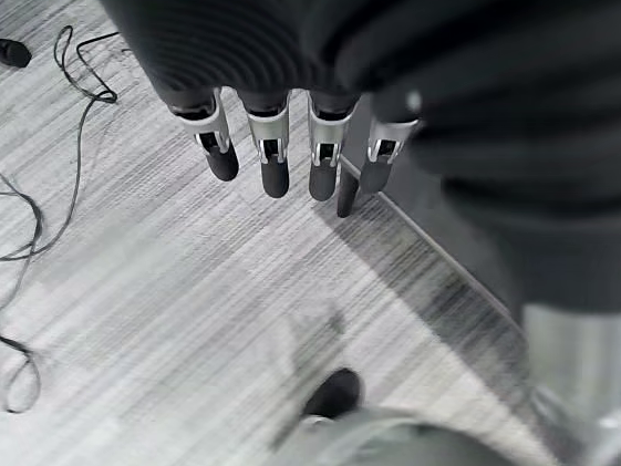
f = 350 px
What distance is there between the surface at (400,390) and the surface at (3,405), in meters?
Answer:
0.648 m
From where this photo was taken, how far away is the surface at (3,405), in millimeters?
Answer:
548 mm
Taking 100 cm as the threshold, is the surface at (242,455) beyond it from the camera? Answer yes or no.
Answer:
no
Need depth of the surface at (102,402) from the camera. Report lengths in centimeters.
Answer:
54.6 cm
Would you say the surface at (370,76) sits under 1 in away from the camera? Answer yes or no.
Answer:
no
